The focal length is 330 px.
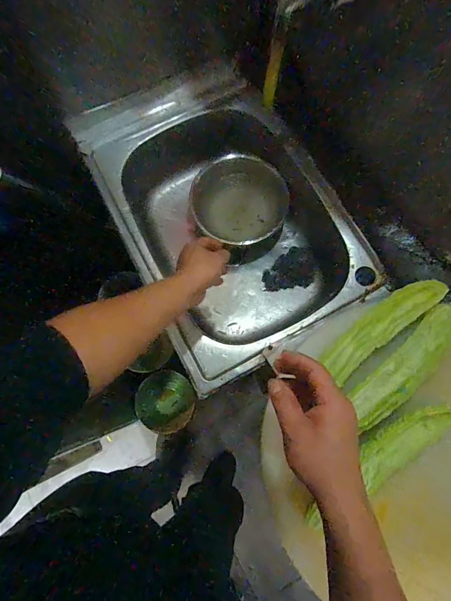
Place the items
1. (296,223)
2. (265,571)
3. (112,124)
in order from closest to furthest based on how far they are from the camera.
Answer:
(265,571) < (112,124) < (296,223)

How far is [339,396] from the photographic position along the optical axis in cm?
31.9

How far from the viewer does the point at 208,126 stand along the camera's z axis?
33.56 inches

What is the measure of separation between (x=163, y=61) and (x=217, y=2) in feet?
0.528

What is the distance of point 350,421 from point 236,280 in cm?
56.5

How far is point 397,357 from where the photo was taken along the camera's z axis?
47.7cm

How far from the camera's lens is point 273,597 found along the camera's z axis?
17.32 inches

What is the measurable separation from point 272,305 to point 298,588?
0.537 m

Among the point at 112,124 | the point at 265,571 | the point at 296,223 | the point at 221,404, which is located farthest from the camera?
the point at 296,223

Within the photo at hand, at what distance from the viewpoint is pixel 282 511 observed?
496 mm

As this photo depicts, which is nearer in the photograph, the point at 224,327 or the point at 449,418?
the point at 449,418

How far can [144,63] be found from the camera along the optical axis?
0.718 meters

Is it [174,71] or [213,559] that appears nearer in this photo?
[213,559]

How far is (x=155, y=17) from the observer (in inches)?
26.59

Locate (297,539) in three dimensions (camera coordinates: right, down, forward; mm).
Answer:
(101, 339, 468)

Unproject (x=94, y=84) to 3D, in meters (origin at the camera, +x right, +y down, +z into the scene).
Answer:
(-0.269, -0.444, 0.680)

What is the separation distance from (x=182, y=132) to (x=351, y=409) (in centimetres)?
77.4

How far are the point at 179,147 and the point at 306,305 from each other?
0.519 metres

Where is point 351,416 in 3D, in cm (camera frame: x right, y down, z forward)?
(12.0, 11.1, 31.6)

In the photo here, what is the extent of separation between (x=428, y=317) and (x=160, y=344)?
1.439 ft

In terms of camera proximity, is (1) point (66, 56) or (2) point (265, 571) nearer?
(2) point (265, 571)

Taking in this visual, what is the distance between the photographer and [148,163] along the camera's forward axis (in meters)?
0.833

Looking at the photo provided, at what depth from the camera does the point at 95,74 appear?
0.672 meters
